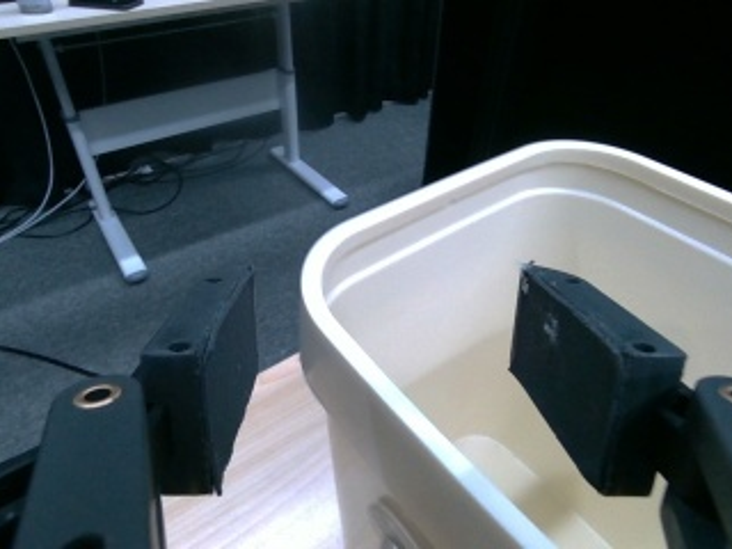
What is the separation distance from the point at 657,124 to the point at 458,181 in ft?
3.94

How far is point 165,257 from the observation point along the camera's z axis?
1556mm

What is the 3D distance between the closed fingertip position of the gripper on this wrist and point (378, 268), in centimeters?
7.9

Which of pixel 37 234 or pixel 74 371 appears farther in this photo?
pixel 37 234

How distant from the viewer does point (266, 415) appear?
0.45 metres

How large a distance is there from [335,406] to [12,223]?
1.92 meters

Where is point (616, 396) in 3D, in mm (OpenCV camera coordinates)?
(37, 18, 75)

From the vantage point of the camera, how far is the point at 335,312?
0.18 m

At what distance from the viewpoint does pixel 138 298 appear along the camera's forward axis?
1.42m

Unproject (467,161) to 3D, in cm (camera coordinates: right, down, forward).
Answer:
(31.8, -35.7, 158.8)

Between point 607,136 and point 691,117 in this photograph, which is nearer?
point 691,117

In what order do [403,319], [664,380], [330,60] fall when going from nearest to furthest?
[664,380] → [403,319] → [330,60]

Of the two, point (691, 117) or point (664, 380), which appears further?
point (691, 117)

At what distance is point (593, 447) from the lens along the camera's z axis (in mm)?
80

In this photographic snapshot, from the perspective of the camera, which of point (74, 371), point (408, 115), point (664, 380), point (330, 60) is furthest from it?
point (408, 115)

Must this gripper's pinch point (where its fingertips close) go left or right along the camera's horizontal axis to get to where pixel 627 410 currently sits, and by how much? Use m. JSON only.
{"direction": "right", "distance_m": 0.035}

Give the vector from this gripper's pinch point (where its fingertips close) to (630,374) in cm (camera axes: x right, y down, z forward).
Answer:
(3.5, 0.6, -4.1)

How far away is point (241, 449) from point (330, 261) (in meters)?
0.32

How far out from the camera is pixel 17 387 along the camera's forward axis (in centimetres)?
117.0

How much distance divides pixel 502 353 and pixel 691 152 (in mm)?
1094

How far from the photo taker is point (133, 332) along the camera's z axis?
4.332 ft

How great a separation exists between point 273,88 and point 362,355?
187.7 centimetres

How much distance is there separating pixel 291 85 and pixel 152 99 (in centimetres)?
49.9

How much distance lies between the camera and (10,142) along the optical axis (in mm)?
1575

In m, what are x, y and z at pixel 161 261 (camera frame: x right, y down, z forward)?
(-0.652, -0.040, 1.543)

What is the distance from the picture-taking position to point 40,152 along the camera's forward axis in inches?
63.46

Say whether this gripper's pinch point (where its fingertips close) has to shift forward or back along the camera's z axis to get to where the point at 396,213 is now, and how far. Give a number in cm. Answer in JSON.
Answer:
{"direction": "forward", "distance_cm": 7.2}
